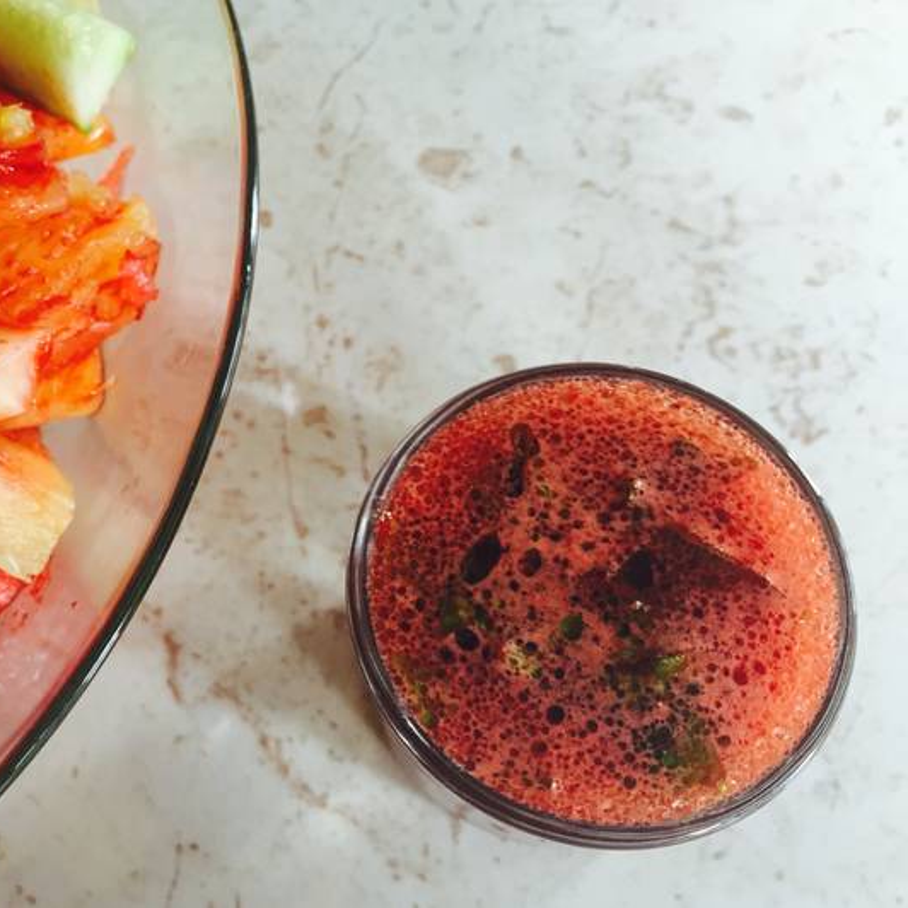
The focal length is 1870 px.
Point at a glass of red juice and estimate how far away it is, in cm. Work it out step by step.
Location: (601, 606)
Edge pixels: (372, 487), (830, 726)
Span in pixels = √((830 - 372)² + (726 - 487)²) = 517 px
True span ≈ 7.9 cm
Distance from the camera = focal length × true span / span in pixels = 1870 × 7.9 / 517 = 28.6 cm
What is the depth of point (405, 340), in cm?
34.5
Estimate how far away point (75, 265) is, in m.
0.29
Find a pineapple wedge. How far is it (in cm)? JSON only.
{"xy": [5, 499], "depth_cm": 28.2}
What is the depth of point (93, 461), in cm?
29.8
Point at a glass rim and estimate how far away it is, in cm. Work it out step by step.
Location: (494, 796)
Edge pixels: (360, 509), (811, 755)
Span in pixels = √((811 - 360)² + (755 - 509)²) = 514 px
True span ≈ 7.8 cm
Distance from the camera = focal length × true span / span in pixels = 1870 × 7.8 / 514 = 28.4 cm
